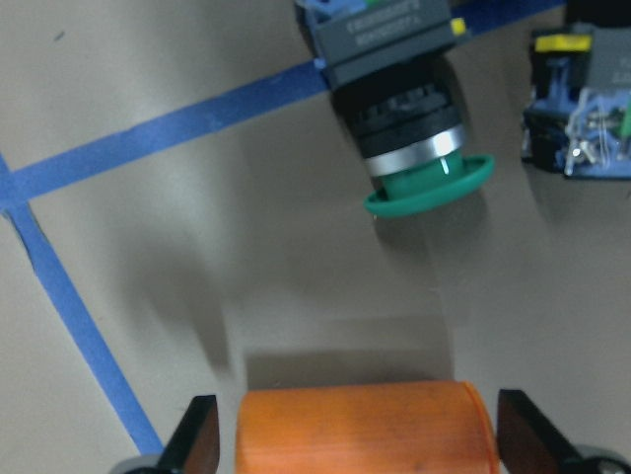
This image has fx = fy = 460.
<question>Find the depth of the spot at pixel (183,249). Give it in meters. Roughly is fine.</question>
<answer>~0.16 meters</answer>
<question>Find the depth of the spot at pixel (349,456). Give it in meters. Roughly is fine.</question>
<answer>~0.14 meters</answer>
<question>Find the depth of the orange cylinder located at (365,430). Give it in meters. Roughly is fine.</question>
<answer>~0.14 meters</answer>
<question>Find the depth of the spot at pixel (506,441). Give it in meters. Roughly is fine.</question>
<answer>~0.14 meters</answer>
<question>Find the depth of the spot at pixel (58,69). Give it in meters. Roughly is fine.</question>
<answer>~0.14 meters</answer>
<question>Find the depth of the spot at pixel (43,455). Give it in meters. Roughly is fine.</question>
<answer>~0.18 meters</answer>
